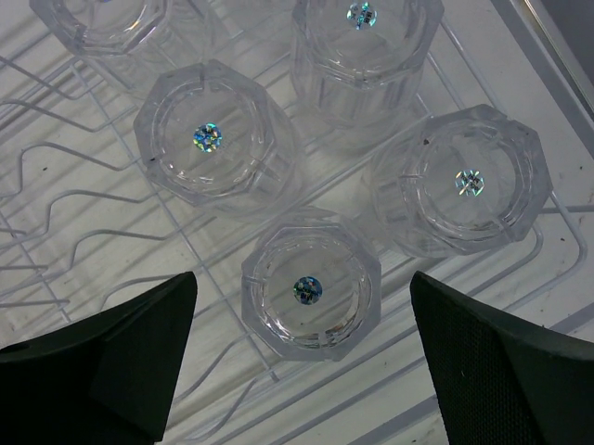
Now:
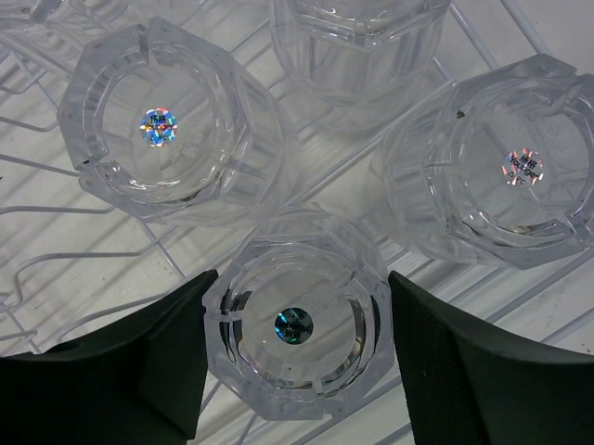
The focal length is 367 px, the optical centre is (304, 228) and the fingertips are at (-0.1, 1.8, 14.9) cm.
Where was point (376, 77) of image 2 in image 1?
[369, 109]
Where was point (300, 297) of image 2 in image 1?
[313, 269]
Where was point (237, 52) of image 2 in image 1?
[258, 77]
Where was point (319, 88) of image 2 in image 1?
[324, 114]
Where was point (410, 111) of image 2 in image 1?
[396, 135]
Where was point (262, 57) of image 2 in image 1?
[278, 82]
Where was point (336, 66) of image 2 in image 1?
[338, 98]
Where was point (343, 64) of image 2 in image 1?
[344, 98]
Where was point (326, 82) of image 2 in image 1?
[330, 110]
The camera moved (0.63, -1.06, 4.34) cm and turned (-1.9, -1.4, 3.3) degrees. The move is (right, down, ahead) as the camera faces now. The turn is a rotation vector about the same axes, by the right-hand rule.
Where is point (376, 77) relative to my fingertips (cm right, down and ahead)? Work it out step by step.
In image 1: (369, 109)
Lens distortion: small
Corrected for the turn = (369, 109) rotated by (1.9, 1.4, -3.3) degrees = (372, 91)
Disparity in y = 91 − 77 = 14 px
Pixels from centre = 91 − 228 = -137 px
Depth = (focal length × move down − pixels from centre × move ahead) ÷ disparity = (367 × (-1.06) − (-137) × 4.34) ÷ 14 = (-389.02 − (-594.58)) ÷ 14 = 205.56 ÷ 14 = 14.7 cm
Right of the camera = (x − centre x) × depth ÷ focal length = (376 − 304) × 14.7 ÷ 367 = 2.9 cm
Down from the camera = (y − centre y) × depth ÷ focal length = (77 − 228) × 14.7 ÷ 367 = -6.0 cm
From the fingertips = (right, down, depth) − fingertips = (2.9, -6.0, 14.7) − (-0.1, 1.8, 14.9) = (3.0, -7.8, -0.2) cm
Would the fingertips close on that exact spot? no
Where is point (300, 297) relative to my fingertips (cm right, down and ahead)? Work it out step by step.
In image 1: (313, 269)
Lens distortion: small
Corrected for the turn = (313, 269) rotated by (1.9, 1.4, -3.3) degrees = (324, 256)
Disparity in y = 256 − 297 = -41 px
Pixels from centre = 256 − 228 = 28 px
Depth = (focal length × move down − pixels from centre × move ahead) ÷ disparity = (367 × (-1.06) − 28 × 4.34) ÷ (-41) = (-389.02 − 121.52) ÷ (-41) = -510.54 ÷ (-41) = 12.5 cm
Right of the camera = (x − centre x) × depth ÷ focal length = (300 − 304) × 12.5 ÷ 367 = -0.1 cm
Down from the camera = (y − centre y) × depth ÷ focal length = (297 − 228) × 12.5 ÷ 367 = 2.4 cm
From the fingertips = (right, down, depth) − fingertips = (-0.1, 2.4, 12.5) − (-0.1, 1.8, 14.9) = (0.0, 0.6, -2.4) cm
Would the fingertips close on that exact spot? maybe
